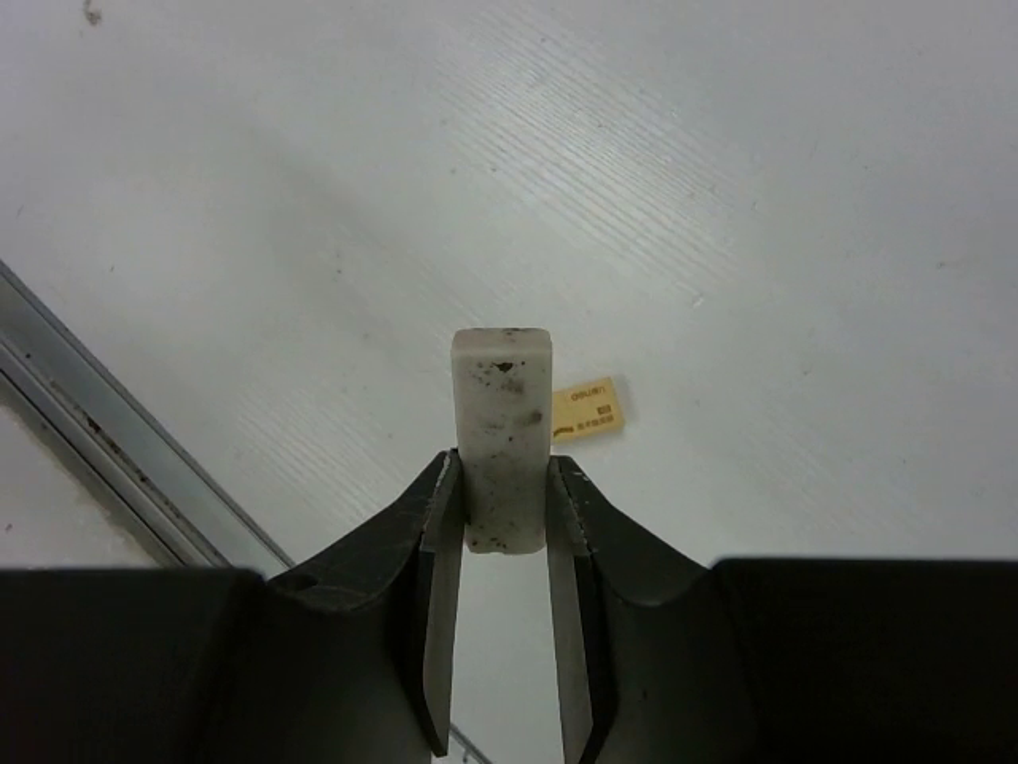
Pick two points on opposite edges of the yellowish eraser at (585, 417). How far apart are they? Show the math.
Actual span ≈ 2.1 cm
Endpoints: (579, 386), (589, 434)
Apparent span = √((589 - 579)² + (434 - 386)²) = 49 px
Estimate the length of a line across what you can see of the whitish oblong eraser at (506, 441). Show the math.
Actual span ≈ 1.9 cm
Endpoints: (458, 441), (549, 441)
Apparent span = 549 - 458 = 91 px
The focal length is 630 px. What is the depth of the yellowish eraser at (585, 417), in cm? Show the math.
Depth = focal length · actual span / apparent span = 630 · 2.1 / 49 = 27.0 cm
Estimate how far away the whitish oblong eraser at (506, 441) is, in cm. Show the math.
Depth = focal length · actual span / apparent span = 630 · 1.9 / 91 = 13.2 cm
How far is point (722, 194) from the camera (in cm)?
27.0
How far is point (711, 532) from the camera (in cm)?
26.2
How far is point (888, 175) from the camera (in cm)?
25.7
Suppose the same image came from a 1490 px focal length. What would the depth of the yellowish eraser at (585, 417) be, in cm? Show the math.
Depth = focal length · actual span / apparent span = 1490 · 2.1 / 49 = 63.9 cm
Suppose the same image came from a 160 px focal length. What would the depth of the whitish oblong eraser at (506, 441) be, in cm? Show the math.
Depth = focal length · actual span / apparent span = 160 · 1.9 / 91 = 3.3 cm
